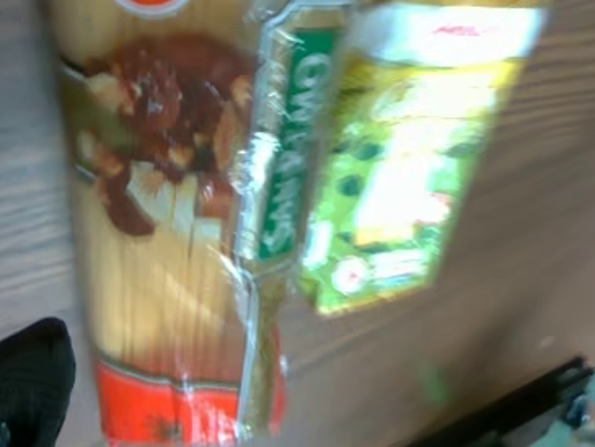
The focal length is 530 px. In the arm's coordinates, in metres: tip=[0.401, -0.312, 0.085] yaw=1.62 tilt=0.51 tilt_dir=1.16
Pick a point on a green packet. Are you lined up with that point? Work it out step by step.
Green packet: at (442, 39)
Where the gripper would land: (249, 202)
Error right in the picture ≈ 0.061 m
Error up in the picture ≈ 0.024 m
Picture right, in the arm's axes = (cos(yaw), sin(yaw)) = (cos(1.62), sin(1.62)) = (-0.049, 0.999)
Picture up, in the arm's axes = (-sin(yaw), cos(yaw)) = (-0.999, -0.049)
Move = error right · picture right + error up · picture up = 0.061 · (-0.049, 0.999) + 0.024 · (-0.999, -0.049) = (-0.027, 0.060) m
New position = tip + move = (0.401, -0.312) + (-0.027, 0.060) = (0.374, -0.252) m
Length of the move = √((-0.027)² + 0.060²) = 0.066 m
Lined up (within 0.02 m)? 0.066 ≥ 0.02, so no
